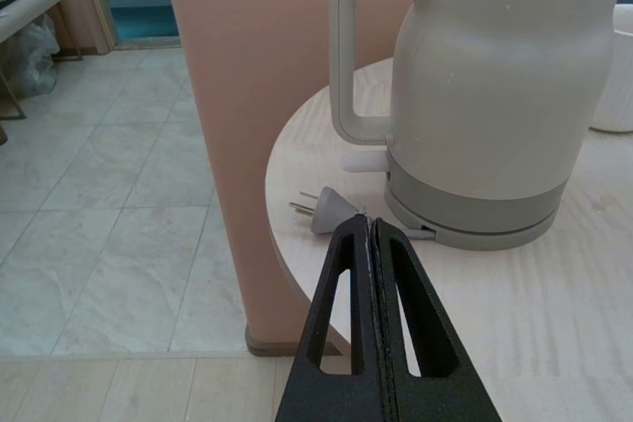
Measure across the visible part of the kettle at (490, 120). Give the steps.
Real size ≈ 16.2 cm
Edges: (333, 120), (590, 120)
Apparent size = 590 − 333 = 257 px
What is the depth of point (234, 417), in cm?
103.7
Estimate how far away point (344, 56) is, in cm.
28.4
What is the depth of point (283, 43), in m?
0.64
